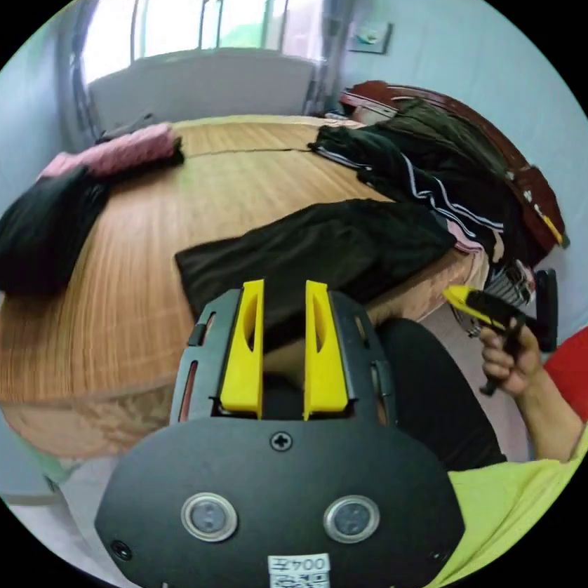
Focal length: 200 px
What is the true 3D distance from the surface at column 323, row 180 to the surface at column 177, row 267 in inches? Around 20.8 in, point to point.
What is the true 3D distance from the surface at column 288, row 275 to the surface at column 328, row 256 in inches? Around 3.2 in, point to point.
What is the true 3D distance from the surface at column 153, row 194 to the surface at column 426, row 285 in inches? Around 29.6 in, point to point.
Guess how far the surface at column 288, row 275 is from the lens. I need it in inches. Estimated at 11.7 in.
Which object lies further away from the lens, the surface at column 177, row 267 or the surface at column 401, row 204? The surface at column 401, row 204 is the farther one.
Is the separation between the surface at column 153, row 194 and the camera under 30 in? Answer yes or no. Yes.
